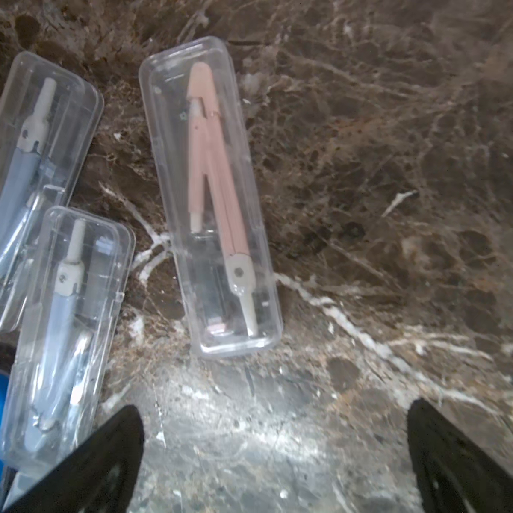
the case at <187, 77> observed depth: 13.7cm
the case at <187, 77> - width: 4.6cm
